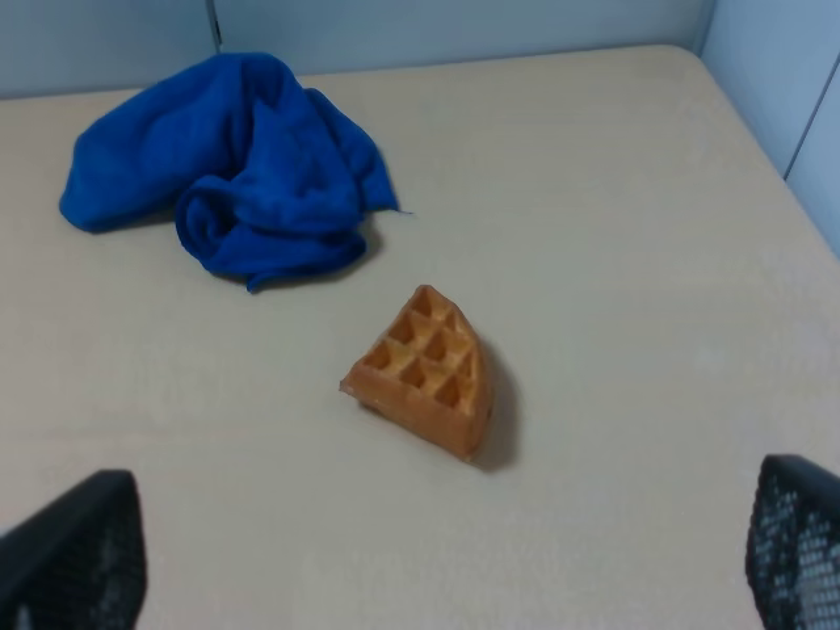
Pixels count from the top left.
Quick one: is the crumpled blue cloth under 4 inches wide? no
